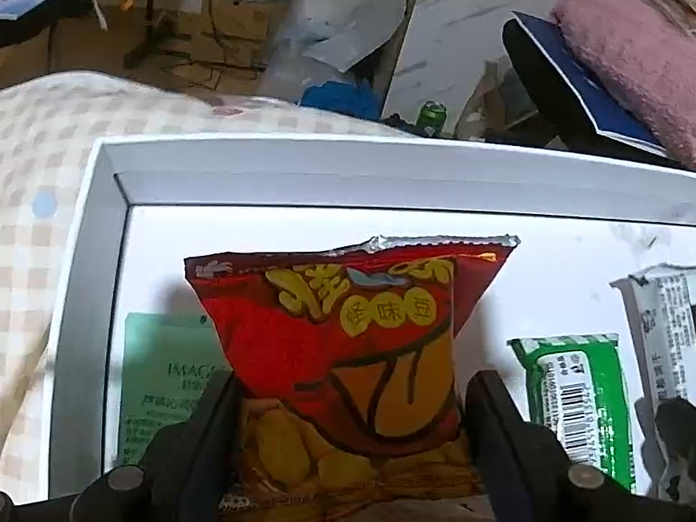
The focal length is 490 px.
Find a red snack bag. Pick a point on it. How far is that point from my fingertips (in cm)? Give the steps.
Where the fingertips would meet: pixel (352, 386), depth ≈ 13.1 cm
Red snack bag: pixel (337, 345), depth ≈ 10.2 cm
Forward = object depth - fingertip depth = 10.2 - 13.1 = -2.9 cm
Right of the fingertips ≈ -0.3 cm
Down from the fingertips ≈ -1.7 cm
Distance = √(forward² + right² + down²) = √((-2.9)² + (-0.3)² + (-1.7)²) = 3.4 cm
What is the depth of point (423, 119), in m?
1.123
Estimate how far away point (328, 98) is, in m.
1.183
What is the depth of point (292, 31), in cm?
137.1
